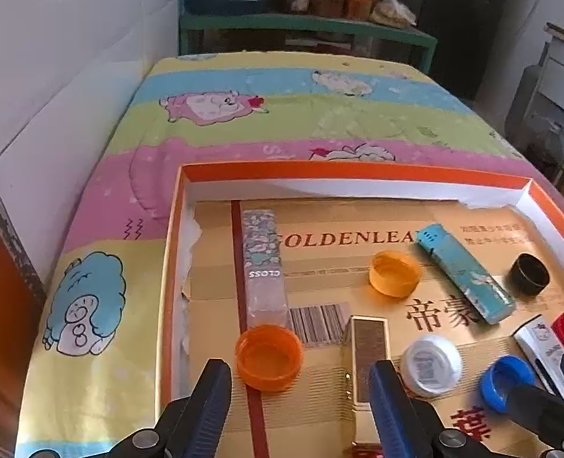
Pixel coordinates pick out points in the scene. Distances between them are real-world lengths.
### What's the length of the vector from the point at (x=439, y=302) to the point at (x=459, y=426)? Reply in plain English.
That's roughly 3.0 inches.

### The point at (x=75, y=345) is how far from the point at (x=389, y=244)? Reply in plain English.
Just about 7.9 inches.

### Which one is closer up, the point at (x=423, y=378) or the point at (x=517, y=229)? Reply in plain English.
Going with the point at (x=423, y=378).

